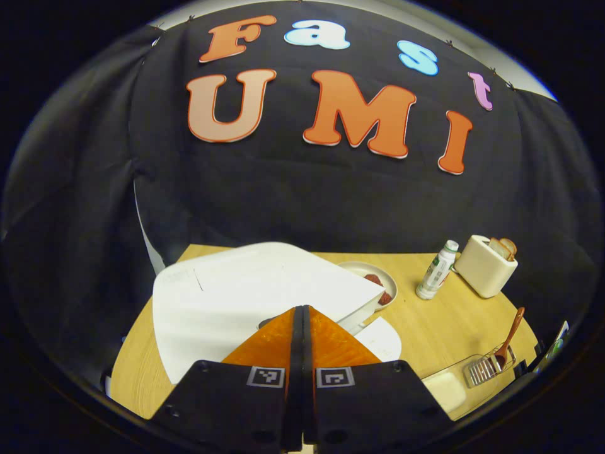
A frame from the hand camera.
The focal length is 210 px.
What's the depth of the spot at (416,323) in this frame?

Approx. 0.381 m

Quick one: depth of the spot at (311,207)?

Approx. 0.696 m

What's the distance from my viewpoint to the spot at (311,233)?

Approx. 0.749 m

which one closer to camera, the spot at (438,283) or the spot at (350,125)?

The spot at (438,283)

depth of the spot at (401,280)

Approx. 0.554 m

0.28 m: is the spot at (371,123) farther than that from the camera? Yes or no?

Yes

Distance from the spot at (311,233) to the spot at (350,125)?

Approx. 0.454 m

